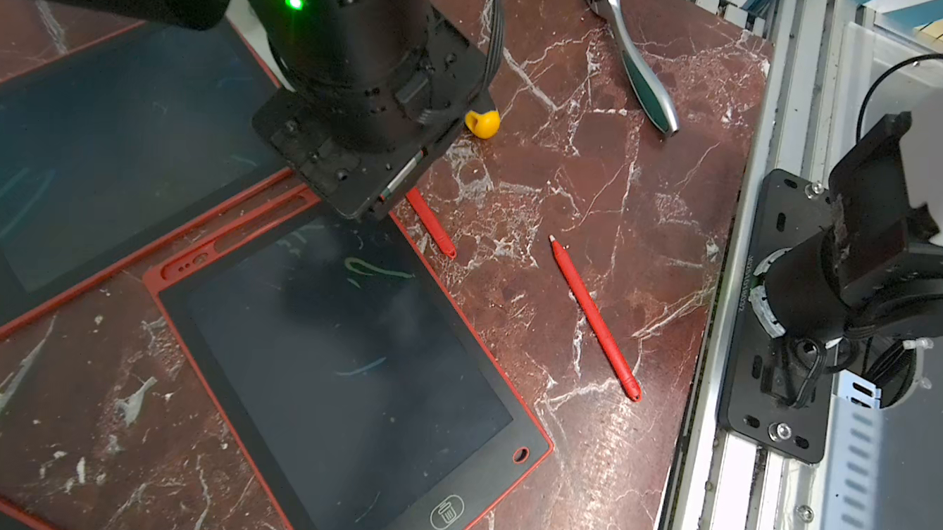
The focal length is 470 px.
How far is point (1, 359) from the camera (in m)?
0.259
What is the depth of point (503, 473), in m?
0.282
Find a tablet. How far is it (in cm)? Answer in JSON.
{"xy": [389, 433], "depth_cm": 27.8}
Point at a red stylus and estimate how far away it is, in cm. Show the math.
Location: (558, 251)
Edge pixels: (549, 236), (638, 400)
Size in the image = sqrt((638 - 549)**2 + (400 - 236)**2) = 187 px
Real size ~ 11.9 cm
Depth = focal length * real size / size in the image = 470 * 11.9 / 187 = 29.9 cm
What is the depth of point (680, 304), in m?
0.336
